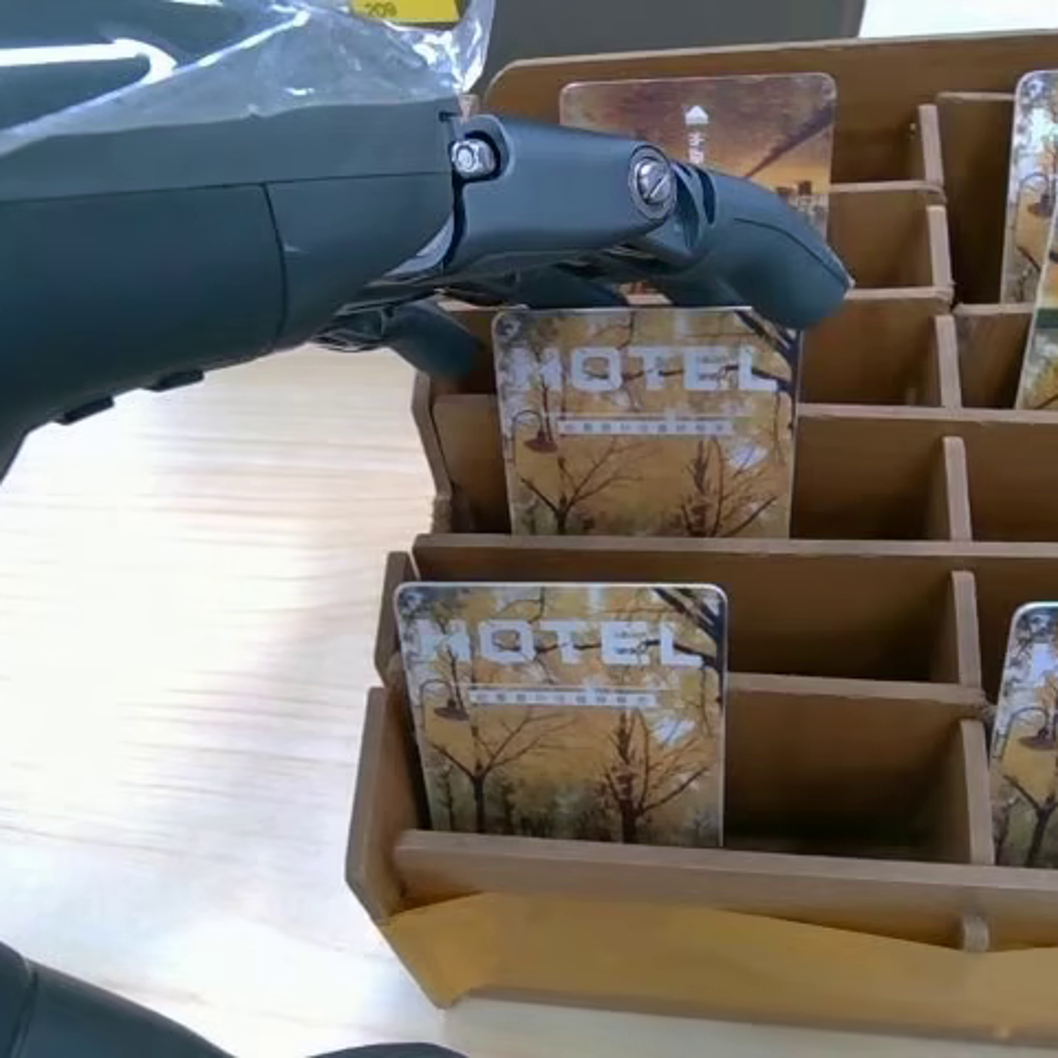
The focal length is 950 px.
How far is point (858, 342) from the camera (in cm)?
18.4
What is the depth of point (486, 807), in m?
0.165
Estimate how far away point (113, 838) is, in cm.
23.6
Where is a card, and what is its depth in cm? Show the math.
Pixel: (567, 673)
Edge pixels: (416, 712), (722, 715)
Apparent size = sqrt((722 - 416)^2 + (715 - 712)^2) = 306 px
Real size ≈ 5.0 cm
Distance = focal length * real size / apparent size = 950 * 5.0 / 306 = 15.5 cm
